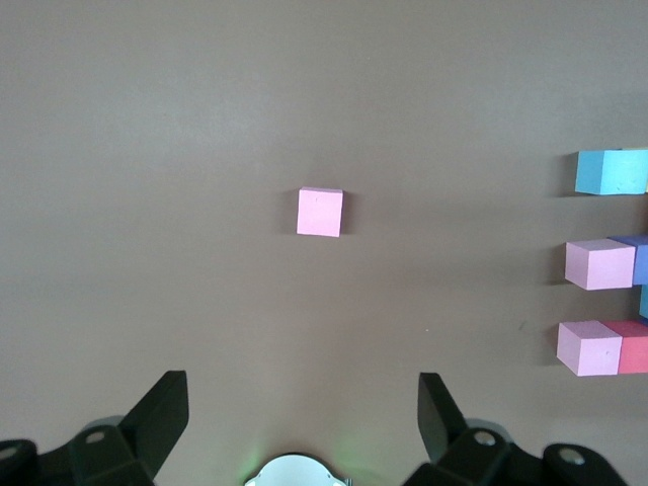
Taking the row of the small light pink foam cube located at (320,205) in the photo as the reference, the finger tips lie below it.
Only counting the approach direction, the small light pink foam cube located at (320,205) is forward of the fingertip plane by 39.2 centimetres.
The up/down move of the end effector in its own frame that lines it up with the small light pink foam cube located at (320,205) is 8.7 centimetres up.
